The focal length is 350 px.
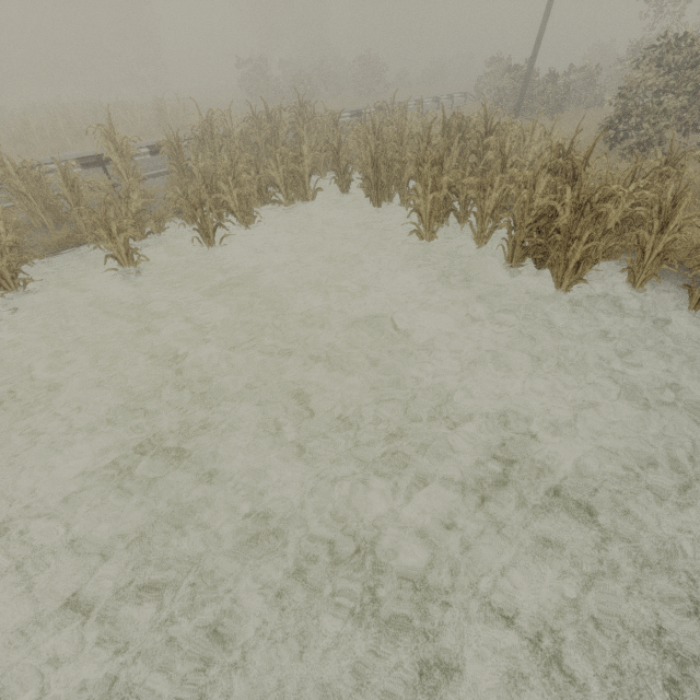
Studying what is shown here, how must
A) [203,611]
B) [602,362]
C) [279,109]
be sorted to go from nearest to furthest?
[203,611]
[602,362]
[279,109]

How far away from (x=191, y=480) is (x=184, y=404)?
4.04 ft

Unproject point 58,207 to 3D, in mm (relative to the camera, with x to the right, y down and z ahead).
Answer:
(-6728, -3294, 8078)

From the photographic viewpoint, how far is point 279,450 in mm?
4070

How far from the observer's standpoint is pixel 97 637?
9.10 ft

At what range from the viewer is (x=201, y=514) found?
3.51 meters

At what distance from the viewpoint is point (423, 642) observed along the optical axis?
2672mm

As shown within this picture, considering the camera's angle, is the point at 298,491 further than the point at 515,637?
Yes

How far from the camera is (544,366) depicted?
463cm

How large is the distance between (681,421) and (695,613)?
77.0 inches

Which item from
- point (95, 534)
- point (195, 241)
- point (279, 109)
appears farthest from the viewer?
point (279, 109)

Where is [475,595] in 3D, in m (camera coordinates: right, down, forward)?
(1.03, 2.01, 2.87)

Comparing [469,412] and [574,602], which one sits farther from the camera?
[469,412]

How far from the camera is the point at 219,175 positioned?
824 centimetres

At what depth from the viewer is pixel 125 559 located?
10.5 ft

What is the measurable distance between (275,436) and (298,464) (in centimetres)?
50

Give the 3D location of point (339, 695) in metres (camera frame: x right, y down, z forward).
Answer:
(-0.07, 2.43, 2.46)

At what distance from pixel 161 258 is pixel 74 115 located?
77.5 feet

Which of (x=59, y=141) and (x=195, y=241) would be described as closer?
(x=195, y=241)

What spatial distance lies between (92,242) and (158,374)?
475 centimetres

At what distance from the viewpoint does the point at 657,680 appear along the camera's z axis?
2389mm
